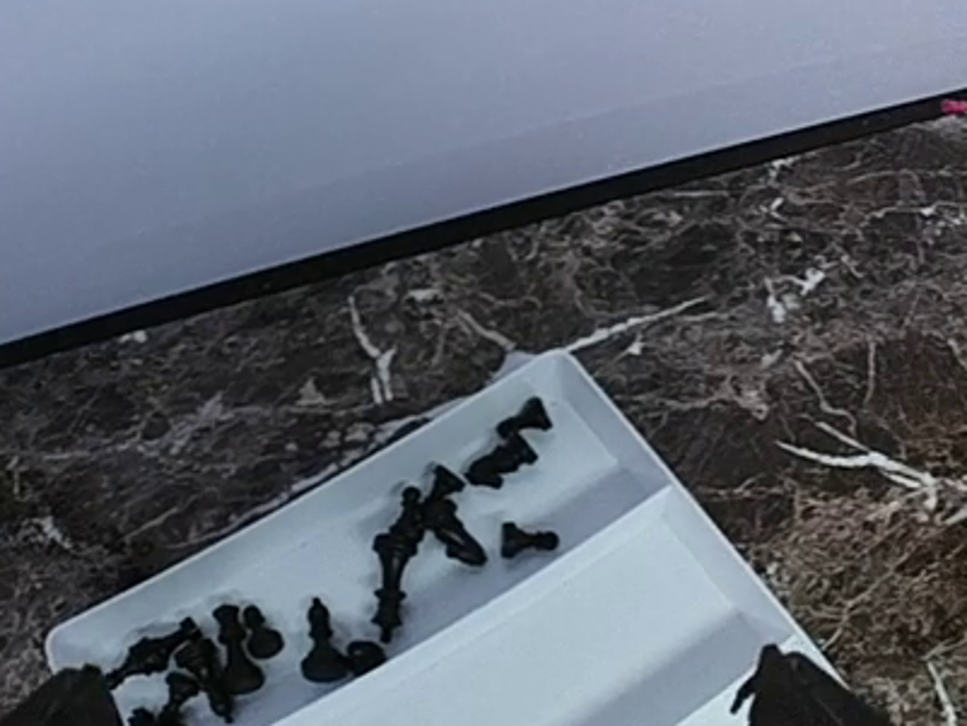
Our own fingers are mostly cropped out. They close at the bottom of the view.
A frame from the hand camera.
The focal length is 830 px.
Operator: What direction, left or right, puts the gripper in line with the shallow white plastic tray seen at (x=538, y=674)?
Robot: Right, no doubt.
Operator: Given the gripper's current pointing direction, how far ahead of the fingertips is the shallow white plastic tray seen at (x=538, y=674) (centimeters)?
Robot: Approx. 15.4 cm.
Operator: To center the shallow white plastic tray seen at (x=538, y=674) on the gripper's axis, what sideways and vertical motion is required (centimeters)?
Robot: Shift 4.7 cm to the right and 18.5 cm down.
